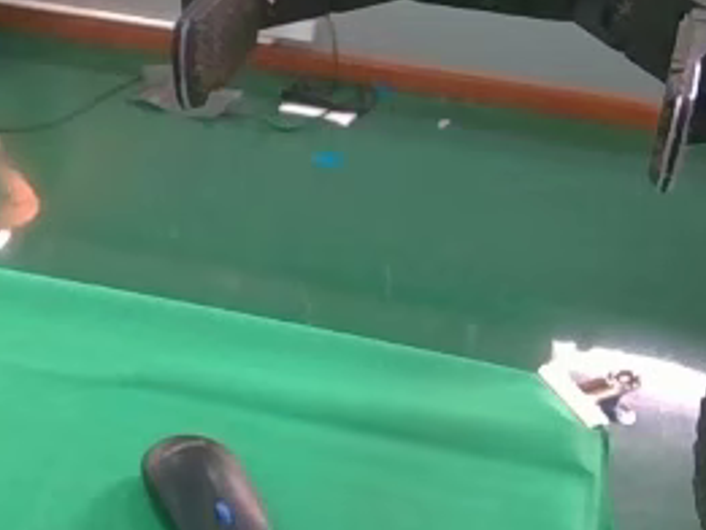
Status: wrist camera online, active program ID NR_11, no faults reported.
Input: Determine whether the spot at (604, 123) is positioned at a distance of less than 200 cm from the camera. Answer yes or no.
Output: No
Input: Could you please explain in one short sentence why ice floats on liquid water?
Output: Ice floats because it is less dense than liquid water.
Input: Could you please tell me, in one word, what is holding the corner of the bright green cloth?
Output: Clip
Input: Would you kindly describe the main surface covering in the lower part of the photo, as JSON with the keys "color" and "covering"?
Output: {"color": "green", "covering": "cloth"}
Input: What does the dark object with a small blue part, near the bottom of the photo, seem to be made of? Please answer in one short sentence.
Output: It seems to be made of dark plastic.
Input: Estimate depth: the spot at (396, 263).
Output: 276.9 cm
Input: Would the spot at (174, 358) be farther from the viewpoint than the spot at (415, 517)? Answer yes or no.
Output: Yes
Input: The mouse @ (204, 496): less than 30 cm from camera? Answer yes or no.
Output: No
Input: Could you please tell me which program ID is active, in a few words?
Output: Program ID NR_11
